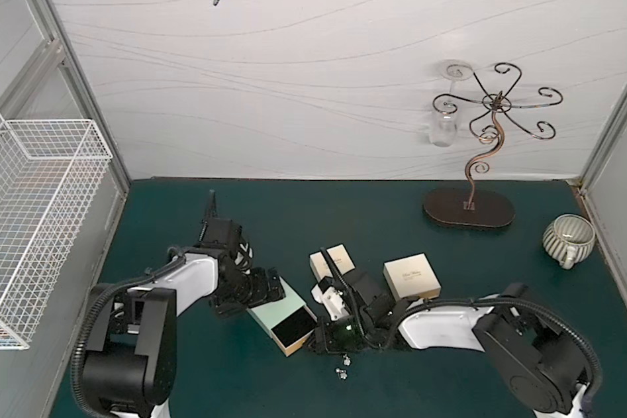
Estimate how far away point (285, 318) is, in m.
0.942
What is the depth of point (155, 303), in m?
0.526
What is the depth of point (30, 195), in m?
0.770
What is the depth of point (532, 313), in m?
0.576
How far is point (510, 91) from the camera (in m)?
0.962
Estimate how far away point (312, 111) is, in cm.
114.6
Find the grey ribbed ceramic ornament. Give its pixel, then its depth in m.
(571, 237), 1.109 m
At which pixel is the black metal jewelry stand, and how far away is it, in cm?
(490, 209), 117.3 cm
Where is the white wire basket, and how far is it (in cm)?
(29, 192), 77.2 cm
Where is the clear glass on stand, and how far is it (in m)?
(443, 118), 1.054 m
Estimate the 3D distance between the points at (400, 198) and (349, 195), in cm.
12.5
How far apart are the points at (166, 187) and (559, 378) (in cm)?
101.0
